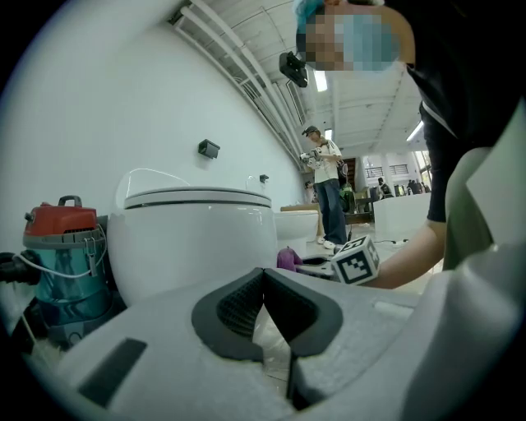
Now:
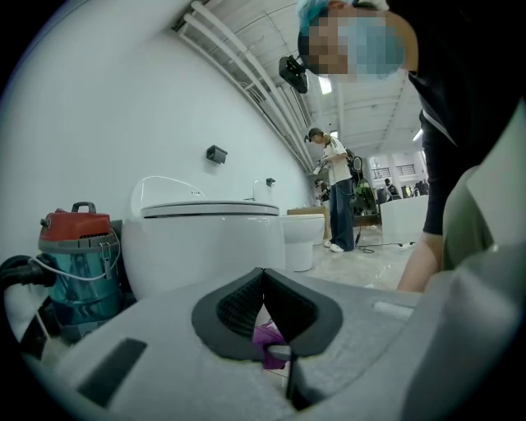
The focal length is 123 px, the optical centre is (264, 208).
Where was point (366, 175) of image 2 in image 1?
[359, 174]
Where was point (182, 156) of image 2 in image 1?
[172, 150]
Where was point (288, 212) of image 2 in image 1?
[282, 209]
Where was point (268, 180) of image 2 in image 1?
[261, 176]
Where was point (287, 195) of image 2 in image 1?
[280, 192]
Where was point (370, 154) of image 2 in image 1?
[363, 154]
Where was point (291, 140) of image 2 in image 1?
[285, 137]
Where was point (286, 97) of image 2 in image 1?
[281, 94]
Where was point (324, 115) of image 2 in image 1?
[319, 113]
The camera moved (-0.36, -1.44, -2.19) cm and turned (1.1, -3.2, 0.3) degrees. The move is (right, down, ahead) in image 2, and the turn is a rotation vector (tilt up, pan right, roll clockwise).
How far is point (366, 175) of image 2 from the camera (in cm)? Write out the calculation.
Same point in image 1: (359, 174)
Lens distortion: too large to triangulate
Depth by eye ≈ 444.4 cm
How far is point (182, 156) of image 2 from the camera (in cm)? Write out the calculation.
Same point in image 1: (172, 150)
Lens distortion: too large to triangulate
Depth by eye ≈ 85.1 cm
